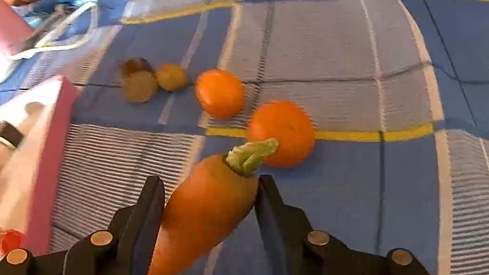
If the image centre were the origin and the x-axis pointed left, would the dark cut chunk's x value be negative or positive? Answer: positive
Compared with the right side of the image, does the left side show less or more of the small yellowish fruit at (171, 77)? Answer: more
